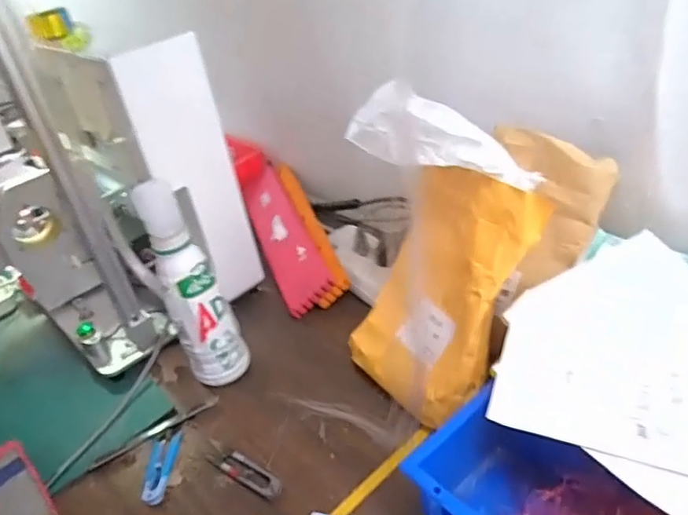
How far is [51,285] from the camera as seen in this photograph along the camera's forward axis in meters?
0.777

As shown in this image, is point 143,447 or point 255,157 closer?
point 143,447

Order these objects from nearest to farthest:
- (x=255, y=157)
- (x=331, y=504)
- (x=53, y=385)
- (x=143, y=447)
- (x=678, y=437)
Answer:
1. (x=678, y=437)
2. (x=331, y=504)
3. (x=143, y=447)
4. (x=53, y=385)
5. (x=255, y=157)

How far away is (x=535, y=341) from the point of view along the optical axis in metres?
0.474

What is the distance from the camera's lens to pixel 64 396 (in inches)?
25.85

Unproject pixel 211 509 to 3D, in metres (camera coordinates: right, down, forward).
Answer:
(-0.125, 0.237, 0.515)

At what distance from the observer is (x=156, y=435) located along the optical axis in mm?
588

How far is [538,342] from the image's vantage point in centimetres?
47.5

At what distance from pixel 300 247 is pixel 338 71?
53.9 cm

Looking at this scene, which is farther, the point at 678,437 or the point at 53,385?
the point at 53,385

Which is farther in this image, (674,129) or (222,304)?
(222,304)

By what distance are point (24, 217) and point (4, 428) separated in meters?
0.354

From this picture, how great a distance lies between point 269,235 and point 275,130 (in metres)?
0.413

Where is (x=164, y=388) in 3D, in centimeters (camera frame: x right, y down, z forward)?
(-21.2, 15.6, 64.9)

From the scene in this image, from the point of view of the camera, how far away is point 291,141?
3.952 ft

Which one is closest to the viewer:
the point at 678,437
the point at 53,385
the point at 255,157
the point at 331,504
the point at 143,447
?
the point at 678,437

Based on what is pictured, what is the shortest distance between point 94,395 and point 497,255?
19.37 inches

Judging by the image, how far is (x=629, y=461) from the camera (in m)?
0.398

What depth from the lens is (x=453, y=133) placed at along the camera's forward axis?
1.522 ft

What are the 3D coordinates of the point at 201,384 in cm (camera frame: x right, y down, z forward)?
(-16.9, 15.1, 65.3)

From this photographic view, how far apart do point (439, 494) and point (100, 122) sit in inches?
23.56

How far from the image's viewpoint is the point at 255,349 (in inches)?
26.62

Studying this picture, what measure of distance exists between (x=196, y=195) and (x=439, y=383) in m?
0.359
